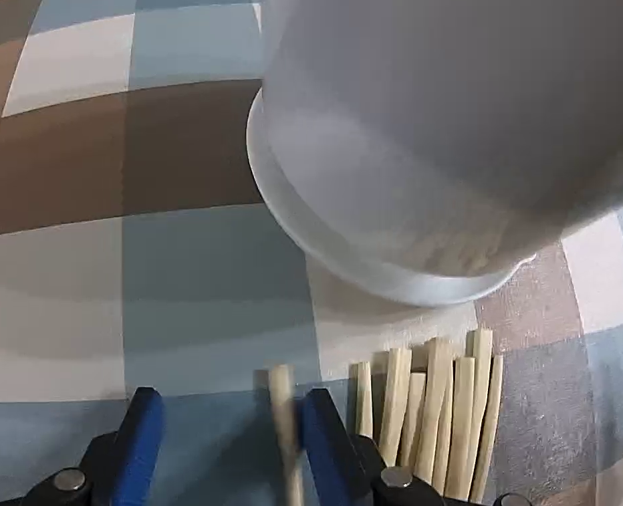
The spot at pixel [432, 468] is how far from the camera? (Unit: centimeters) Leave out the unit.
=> 11.9
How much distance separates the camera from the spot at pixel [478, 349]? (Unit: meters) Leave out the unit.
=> 0.140
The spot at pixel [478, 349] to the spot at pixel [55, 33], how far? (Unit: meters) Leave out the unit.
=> 0.247
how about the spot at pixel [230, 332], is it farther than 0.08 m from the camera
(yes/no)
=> Yes.
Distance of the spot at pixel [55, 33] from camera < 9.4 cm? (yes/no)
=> No.
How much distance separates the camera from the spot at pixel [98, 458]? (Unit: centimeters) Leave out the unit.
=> 7.4
